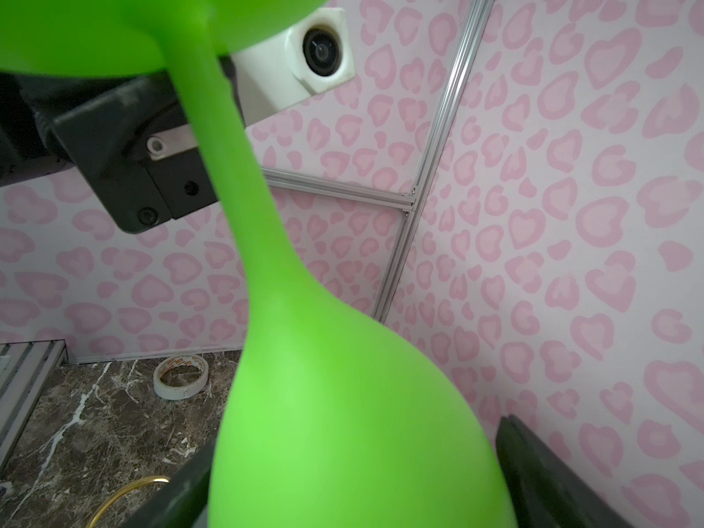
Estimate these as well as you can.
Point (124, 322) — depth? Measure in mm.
That's 671 mm.
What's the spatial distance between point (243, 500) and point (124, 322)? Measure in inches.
It comes to 30.5 in.
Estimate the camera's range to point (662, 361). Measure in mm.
About 357 mm.
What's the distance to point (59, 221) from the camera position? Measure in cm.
Estimated at 55.3 cm.
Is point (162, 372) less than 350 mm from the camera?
no
